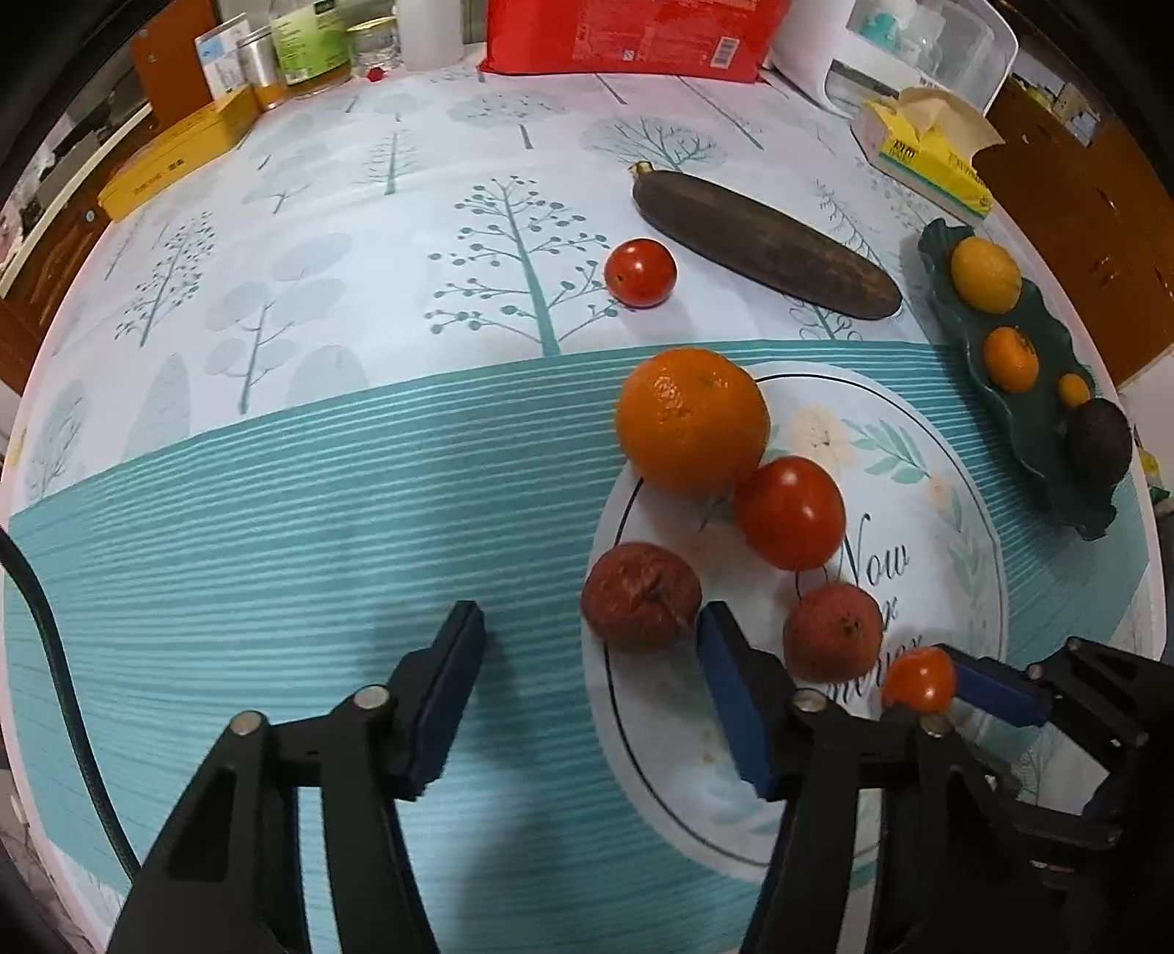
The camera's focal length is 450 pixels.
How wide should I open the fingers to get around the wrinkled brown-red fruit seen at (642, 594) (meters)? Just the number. 0.030
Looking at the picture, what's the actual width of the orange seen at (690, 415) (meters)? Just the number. 0.043
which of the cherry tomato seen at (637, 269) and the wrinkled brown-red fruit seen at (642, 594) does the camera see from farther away cherry tomato
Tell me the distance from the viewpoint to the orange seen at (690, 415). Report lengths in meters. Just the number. 0.113
